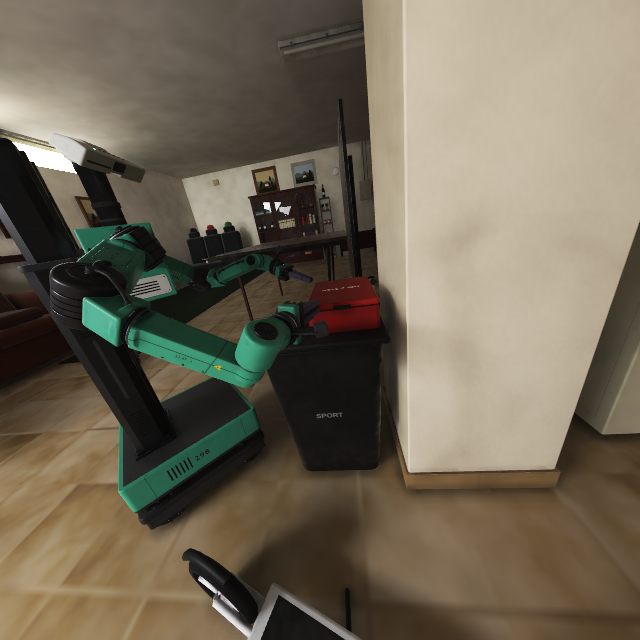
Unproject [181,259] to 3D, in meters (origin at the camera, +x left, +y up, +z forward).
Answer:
(3.398, 1.484, 5.614)

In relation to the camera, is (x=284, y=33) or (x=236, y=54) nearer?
(x=284, y=33)

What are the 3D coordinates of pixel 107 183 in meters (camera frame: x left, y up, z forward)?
(0.598, 0.384, 0.644)

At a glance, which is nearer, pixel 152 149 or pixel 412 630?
pixel 412 630

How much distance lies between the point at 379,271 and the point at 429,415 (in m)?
0.521

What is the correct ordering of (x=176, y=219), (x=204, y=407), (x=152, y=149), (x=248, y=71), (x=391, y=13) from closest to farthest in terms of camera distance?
(x=391, y=13), (x=204, y=407), (x=248, y=71), (x=152, y=149), (x=176, y=219)

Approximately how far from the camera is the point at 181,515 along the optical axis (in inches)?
31.65

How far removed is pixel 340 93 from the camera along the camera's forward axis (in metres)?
3.238

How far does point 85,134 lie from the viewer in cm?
319.7

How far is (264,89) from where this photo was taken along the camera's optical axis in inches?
112.90

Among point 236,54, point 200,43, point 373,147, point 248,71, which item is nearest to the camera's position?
point 373,147

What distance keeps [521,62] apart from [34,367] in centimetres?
382.0

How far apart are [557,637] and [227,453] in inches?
37.62

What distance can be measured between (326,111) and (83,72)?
9.744 ft

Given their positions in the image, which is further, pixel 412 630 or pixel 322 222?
pixel 322 222

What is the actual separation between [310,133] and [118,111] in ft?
9.839

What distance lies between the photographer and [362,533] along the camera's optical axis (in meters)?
0.680

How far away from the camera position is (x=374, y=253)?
590.0 cm

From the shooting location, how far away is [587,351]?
21.20 inches

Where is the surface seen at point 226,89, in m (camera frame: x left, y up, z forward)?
(1.123, 2.768, 2.748)

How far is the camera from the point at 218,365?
37.9 cm

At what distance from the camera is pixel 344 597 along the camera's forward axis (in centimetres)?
57.0

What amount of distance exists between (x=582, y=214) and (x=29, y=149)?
6392 millimetres
